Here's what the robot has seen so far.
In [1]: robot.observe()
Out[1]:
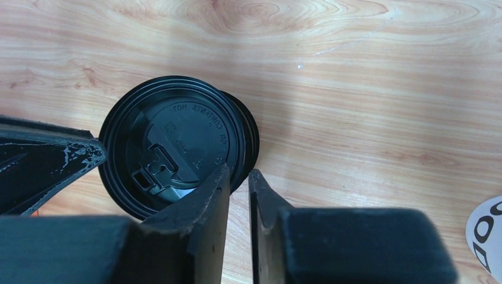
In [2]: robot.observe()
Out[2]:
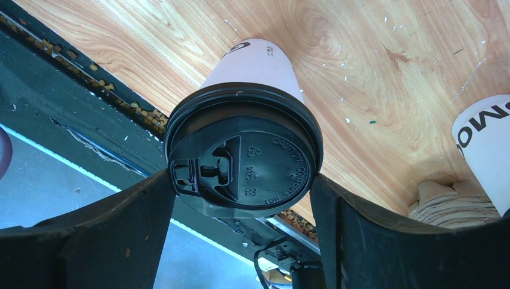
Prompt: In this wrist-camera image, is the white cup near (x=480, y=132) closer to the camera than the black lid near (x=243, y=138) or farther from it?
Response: farther

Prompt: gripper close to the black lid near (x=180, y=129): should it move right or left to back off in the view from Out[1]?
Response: right

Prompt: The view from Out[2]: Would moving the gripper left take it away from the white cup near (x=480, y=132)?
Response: yes

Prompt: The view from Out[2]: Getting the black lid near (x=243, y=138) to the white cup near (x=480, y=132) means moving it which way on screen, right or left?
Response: right

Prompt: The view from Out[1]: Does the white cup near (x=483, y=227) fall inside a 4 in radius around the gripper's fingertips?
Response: no

